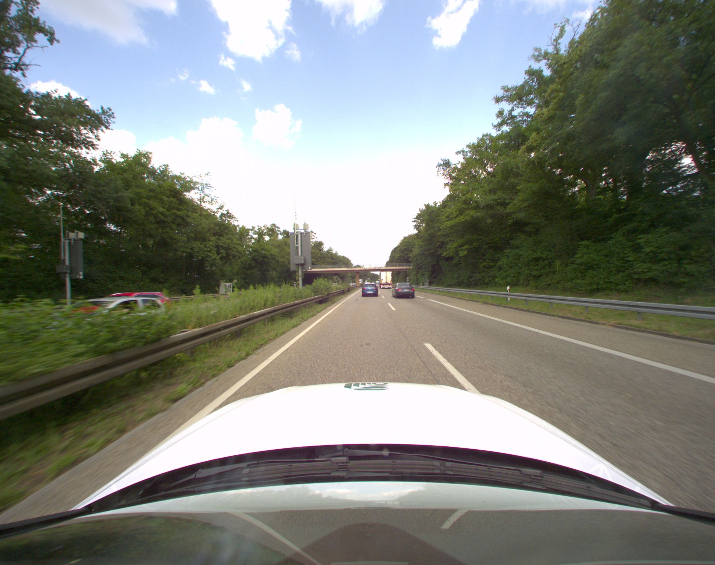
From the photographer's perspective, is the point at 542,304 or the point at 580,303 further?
the point at 542,304

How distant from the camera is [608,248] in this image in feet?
47.2

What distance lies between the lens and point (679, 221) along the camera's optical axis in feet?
38.1

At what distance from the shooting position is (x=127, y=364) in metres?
3.39

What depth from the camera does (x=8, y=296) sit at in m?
14.7

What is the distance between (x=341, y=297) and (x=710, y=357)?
2316 centimetres

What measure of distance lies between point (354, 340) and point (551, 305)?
11859 millimetres

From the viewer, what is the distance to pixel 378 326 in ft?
29.9

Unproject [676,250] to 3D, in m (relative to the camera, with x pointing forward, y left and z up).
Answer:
(10.81, -12.69, 1.20)

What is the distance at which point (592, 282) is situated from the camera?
14.3m

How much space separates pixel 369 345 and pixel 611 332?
7.12 meters

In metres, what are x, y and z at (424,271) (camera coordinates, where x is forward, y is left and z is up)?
(56.43, -12.97, 1.93)

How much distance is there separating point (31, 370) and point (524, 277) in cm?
2386

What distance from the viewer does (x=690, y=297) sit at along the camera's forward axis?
981 centimetres

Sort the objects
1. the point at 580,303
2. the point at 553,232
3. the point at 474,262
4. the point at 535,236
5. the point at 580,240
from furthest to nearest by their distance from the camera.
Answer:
the point at 474,262 → the point at 535,236 → the point at 580,240 → the point at 553,232 → the point at 580,303

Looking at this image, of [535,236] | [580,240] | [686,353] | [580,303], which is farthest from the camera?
[535,236]

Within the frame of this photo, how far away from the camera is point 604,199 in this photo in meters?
14.2

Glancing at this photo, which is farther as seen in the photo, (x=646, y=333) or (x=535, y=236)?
(x=535, y=236)

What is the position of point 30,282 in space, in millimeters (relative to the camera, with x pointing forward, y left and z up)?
(15863, 19696, -80)

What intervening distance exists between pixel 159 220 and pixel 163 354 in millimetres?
25949

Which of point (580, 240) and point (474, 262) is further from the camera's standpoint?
point (474, 262)

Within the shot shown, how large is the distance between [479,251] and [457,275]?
6984 mm

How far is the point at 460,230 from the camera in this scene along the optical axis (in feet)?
94.3
